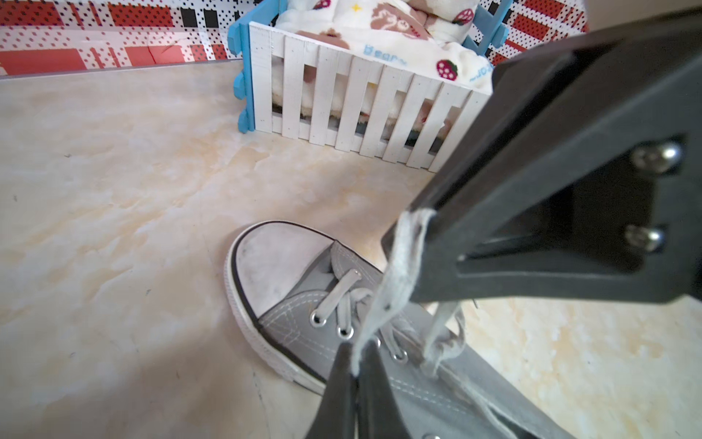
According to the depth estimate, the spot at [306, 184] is 25.7 centimetres from the camera.
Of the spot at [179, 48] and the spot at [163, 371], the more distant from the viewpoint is the spot at [179, 48].
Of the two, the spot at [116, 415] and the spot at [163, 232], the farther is the spot at [163, 232].
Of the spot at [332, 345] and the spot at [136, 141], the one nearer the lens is the spot at [332, 345].
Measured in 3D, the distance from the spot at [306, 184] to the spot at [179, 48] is 31.8 centimetres.
